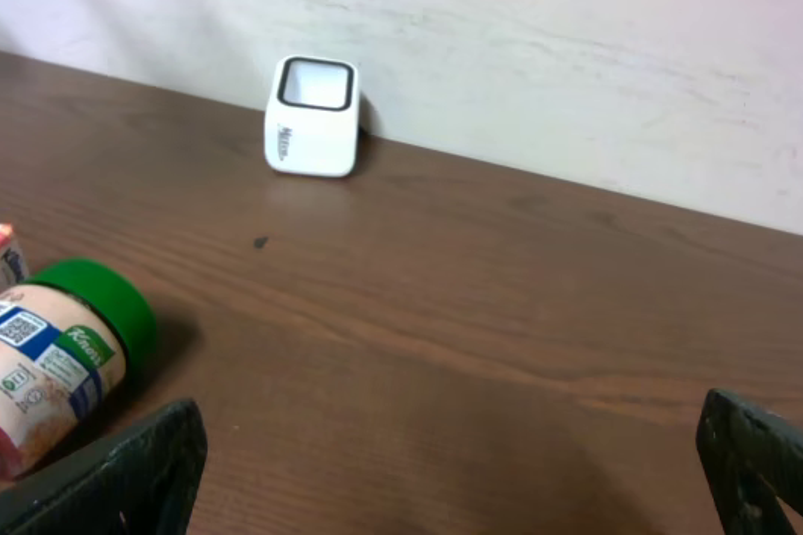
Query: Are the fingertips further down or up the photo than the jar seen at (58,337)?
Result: The fingertips are further down in the photo.
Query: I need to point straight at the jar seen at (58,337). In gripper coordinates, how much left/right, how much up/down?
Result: The sideways and vertical offset from the gripper's axis to the jar seen at (58,337) is 16.7cm to the left and 4.6cm down.
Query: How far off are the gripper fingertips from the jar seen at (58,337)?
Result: Distance from the claw tips to the jar seen at (58,337) is estimated at 20.2cm.
